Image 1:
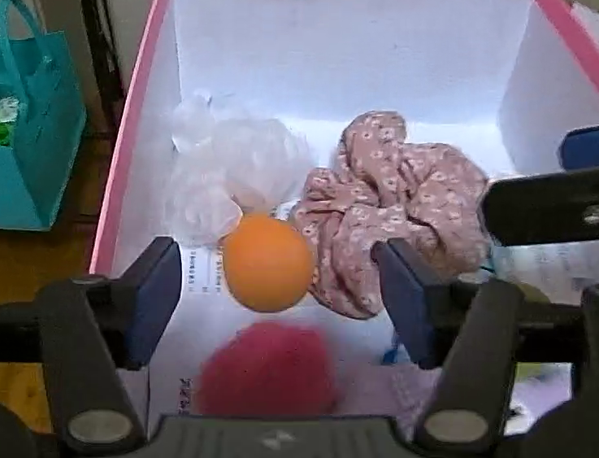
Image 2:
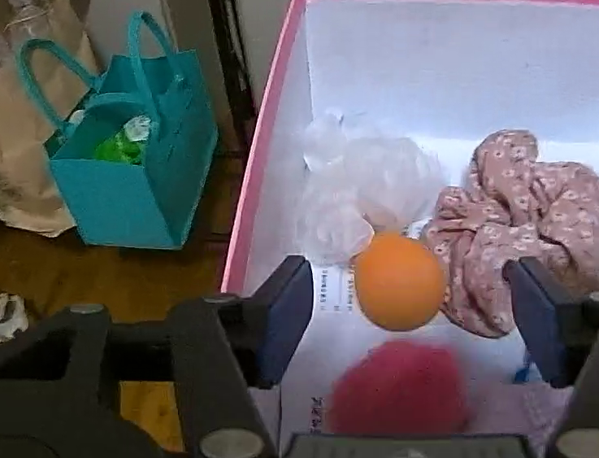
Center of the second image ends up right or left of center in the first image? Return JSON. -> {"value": "left"}
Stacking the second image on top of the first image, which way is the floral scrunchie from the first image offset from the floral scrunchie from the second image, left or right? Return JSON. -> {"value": "left"}
